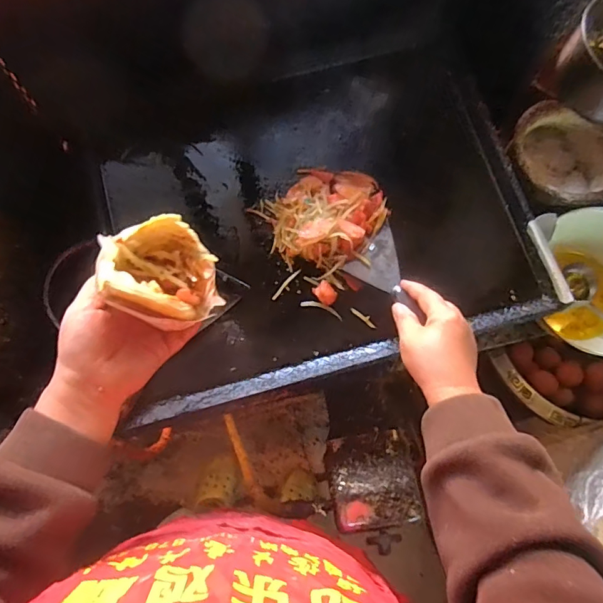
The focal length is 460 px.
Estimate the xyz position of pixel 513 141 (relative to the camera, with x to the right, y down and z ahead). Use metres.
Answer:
(0.286, -0.215, 0.648)

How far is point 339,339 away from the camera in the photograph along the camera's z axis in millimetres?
544

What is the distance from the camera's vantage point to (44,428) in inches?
13.14

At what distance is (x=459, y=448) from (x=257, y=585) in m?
0.19

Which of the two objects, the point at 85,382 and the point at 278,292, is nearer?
the point at 85,382

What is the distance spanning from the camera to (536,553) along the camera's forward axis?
0.33 metres

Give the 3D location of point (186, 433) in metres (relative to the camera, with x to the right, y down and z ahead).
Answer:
(-0.332, 0.379, 1.284)

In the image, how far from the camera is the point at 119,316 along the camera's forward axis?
0.39 m

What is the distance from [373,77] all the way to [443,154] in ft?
0.45

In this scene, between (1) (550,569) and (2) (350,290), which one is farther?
(2) (350,290)

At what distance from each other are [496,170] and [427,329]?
269mm

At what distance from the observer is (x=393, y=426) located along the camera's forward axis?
1.929ft

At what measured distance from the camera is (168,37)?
0.64 m

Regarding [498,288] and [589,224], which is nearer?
[498,288]

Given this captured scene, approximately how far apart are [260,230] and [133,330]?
232 millimetres

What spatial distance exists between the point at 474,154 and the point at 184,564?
1.839 feet

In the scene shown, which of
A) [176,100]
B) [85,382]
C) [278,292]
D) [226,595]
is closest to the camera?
[226,595]

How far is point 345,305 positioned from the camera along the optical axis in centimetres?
55.2

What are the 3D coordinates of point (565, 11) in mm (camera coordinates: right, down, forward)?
(278, -306, 514)

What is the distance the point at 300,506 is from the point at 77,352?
0.35 m

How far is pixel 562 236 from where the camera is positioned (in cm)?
73.3

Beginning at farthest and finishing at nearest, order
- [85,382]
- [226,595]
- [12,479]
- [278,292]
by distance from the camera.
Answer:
[278,292] → [85,382] → [12,479] → [226,595]

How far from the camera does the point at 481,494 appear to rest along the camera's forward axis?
0.36 meters
